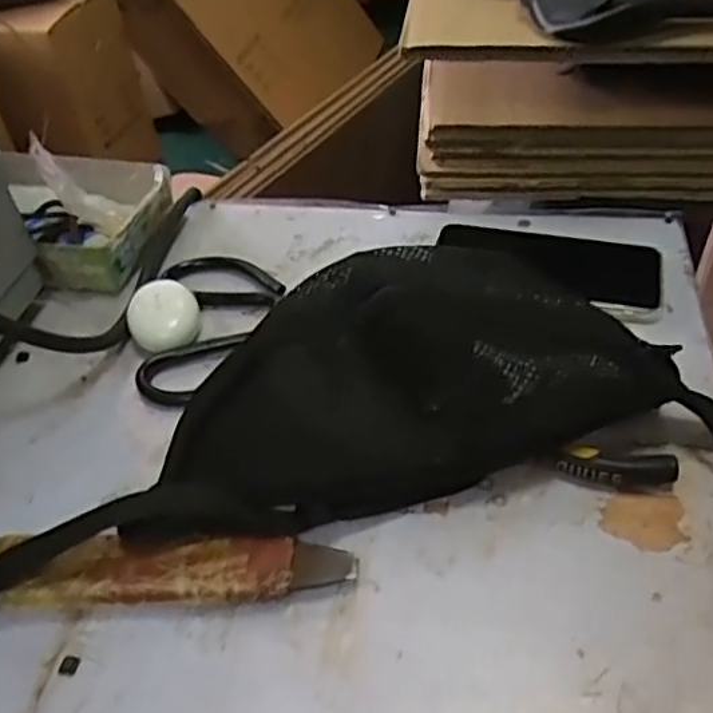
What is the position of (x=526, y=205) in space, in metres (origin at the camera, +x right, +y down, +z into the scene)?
(0.137, -0.122, 0.595)

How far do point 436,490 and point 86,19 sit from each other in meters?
1.82

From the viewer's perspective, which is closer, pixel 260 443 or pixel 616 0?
pixel 260 443

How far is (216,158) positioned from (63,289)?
178.6 cm

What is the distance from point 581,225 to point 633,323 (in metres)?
0.11

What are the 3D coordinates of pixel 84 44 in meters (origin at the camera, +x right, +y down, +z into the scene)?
(-0.659, -0.759, 1.830)

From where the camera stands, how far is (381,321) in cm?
39.4

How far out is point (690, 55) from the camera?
49.6 centimetres

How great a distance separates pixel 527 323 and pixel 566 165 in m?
0.23

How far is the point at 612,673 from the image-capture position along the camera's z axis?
33.1 cm

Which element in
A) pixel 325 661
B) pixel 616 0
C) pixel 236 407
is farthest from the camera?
pixel 616 0

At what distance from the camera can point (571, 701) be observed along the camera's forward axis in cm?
32.5

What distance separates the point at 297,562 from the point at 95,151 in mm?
1717

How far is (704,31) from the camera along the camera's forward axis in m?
0.50

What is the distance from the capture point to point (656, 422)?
1.394 ft

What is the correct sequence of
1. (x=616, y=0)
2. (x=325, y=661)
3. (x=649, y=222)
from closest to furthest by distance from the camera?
(x=325, y=661)
(x=616, y=0)
(x=649, y=222)

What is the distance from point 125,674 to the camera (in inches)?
13.91

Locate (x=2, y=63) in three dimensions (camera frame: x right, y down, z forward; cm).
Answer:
(-78.5, -65.0, 167.7)

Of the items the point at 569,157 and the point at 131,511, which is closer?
the point at 131,511

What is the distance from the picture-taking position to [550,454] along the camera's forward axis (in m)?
0.40

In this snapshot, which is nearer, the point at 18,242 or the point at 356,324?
the point at 356,324

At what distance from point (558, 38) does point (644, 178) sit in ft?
0.43

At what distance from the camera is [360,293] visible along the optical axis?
396mm
